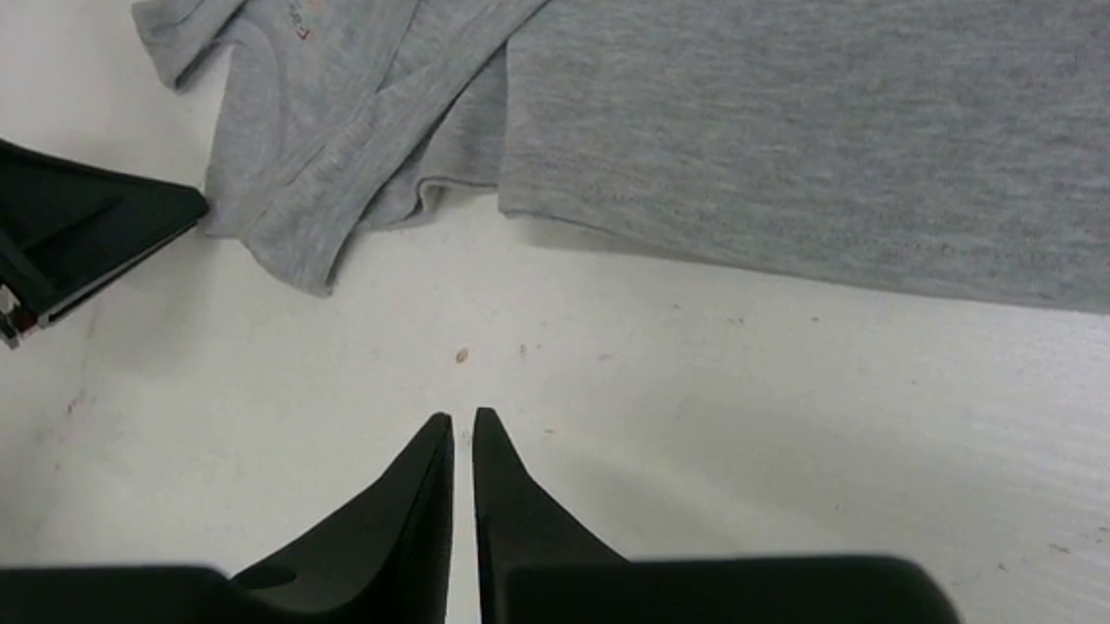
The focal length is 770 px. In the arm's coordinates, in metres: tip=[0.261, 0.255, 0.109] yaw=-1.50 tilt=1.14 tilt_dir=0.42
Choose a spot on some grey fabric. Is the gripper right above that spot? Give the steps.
Grey fabric: at (833, 77)
Spot straight below the gripper: (654, 431)
Offset right in the picture ≈ 0.056 m
Offset up in the picture ≈ 0.088 m
Picture right, in the arm's axes = (cos(yaw), sin(yaw)) = (cos(-1.50), sin(-1.50)) = (0.071, -0.997)
Picture up, in the arm's axes = (-sin(yaw), cos(yaw)) = (0.997, 0.071)
Move = offset right · picture right + offset up · picture up = 0.056 · (0.071, -0.997) + 0.088 · (0.997, 0.071) = (0.092, -0.050) m
Goal = tip + move = (0.261, 0.255) + (0.092, -0.050) = (0.353, 0.205) m
Distance to move = √(0.092² + (-0.050)²) = 0.105 m
Lined up (within 0.02 m)? 0.105 ≥ 0.02, so no
